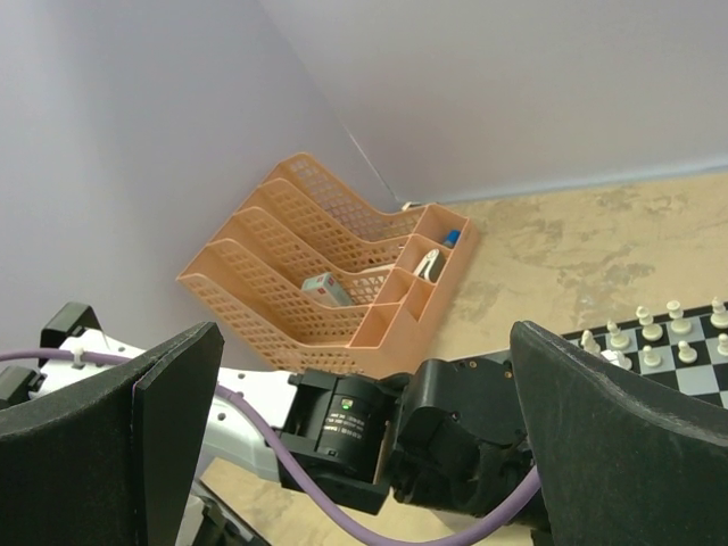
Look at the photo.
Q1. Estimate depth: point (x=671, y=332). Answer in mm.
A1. Approx. 515 millimetres.

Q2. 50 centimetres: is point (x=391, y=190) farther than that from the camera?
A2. Yes.

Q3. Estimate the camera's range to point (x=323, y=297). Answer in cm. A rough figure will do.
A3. Approx. 86 centimetres.

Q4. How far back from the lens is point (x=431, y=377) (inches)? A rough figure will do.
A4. Approx. 11 inches.

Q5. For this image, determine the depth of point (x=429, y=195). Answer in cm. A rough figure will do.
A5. Approx. 111 centimetres.

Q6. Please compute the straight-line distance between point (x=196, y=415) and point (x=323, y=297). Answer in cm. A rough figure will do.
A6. Approx. 74 centimetres.

